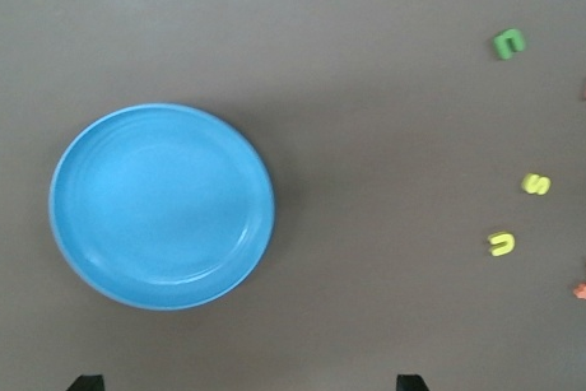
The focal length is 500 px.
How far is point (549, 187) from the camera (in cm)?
51.6
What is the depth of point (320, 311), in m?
0.526
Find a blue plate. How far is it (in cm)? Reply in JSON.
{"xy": [161, 194], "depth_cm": 45.8}
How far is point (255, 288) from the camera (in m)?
0.508
